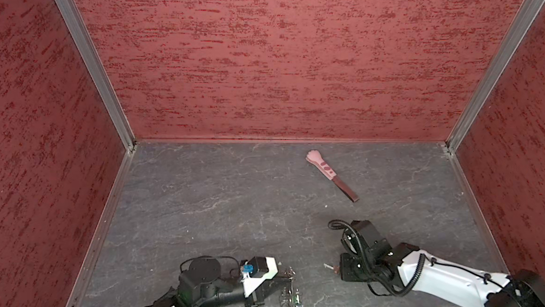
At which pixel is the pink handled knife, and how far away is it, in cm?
(313, 157), 115.5 cm
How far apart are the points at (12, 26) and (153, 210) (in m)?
0.56
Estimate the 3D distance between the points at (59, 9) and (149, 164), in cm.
50.9
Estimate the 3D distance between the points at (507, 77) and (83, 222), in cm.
131.8
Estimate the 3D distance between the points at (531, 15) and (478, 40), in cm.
12.5
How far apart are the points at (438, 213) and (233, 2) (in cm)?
85.4
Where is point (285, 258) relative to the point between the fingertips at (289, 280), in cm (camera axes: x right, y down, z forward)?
-0.3, 0.9, 22.4
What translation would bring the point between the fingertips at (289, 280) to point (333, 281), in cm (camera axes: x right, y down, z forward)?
12.4, 6.1, 18.4
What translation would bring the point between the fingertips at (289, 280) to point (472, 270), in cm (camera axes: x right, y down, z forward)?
27.9, -7.7, -19.2
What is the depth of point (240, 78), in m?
1.06
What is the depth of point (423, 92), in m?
1.11
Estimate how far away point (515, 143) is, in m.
0.96
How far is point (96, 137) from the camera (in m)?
1.05
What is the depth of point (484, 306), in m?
0.46
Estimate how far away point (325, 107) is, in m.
1.15
